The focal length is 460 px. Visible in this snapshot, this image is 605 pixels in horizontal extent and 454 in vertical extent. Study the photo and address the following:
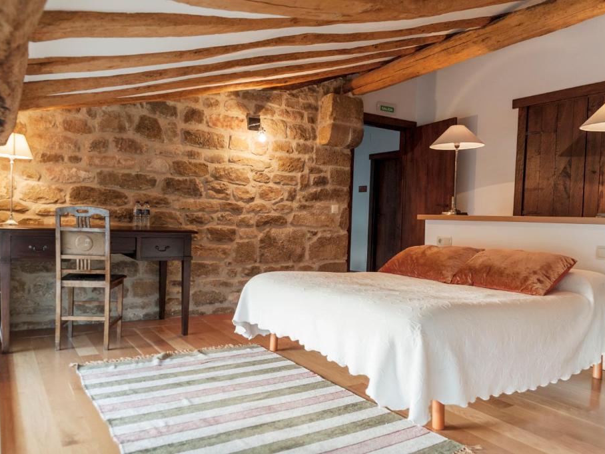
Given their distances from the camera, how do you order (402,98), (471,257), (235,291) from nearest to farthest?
(471,257)
(235,291)
(402,98)

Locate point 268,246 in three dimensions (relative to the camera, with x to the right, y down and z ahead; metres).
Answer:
(-0.35, 0.20, 4.82)

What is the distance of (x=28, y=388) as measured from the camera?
2442 mm

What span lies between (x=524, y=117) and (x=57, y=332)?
15.0ft

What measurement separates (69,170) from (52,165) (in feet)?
0.42

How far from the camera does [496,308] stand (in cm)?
215

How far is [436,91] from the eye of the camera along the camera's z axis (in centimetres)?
570

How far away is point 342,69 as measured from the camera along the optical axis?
14.8 feet

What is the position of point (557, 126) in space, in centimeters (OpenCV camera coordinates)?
(244, -96, 444)

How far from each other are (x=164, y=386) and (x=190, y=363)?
40cm

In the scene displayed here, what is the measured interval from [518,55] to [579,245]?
262 centimetres

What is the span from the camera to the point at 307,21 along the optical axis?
8.57 ft

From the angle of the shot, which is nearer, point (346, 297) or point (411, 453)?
point (411, 453)

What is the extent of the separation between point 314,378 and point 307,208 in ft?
8.57

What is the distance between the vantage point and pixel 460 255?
3.21 meters

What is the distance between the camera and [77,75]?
2589 millimetres

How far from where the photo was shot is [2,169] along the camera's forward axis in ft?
11.5

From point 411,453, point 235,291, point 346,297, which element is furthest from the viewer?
point 235,291

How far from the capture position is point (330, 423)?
2.10 meters

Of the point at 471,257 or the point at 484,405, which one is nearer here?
the point at 484,405

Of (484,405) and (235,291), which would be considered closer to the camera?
(484,405)

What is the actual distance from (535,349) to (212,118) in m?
3.38

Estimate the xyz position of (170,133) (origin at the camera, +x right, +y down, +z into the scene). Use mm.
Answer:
(-1204, -856, 4242)
